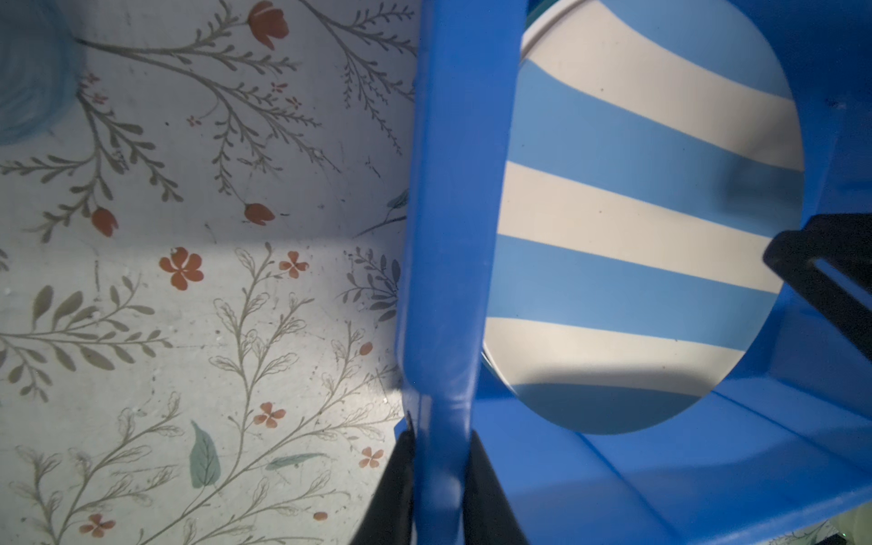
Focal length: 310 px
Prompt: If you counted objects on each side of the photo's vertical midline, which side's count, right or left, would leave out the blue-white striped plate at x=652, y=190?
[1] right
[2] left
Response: 2

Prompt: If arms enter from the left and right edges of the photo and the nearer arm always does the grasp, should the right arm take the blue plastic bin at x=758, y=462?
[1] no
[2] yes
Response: 2

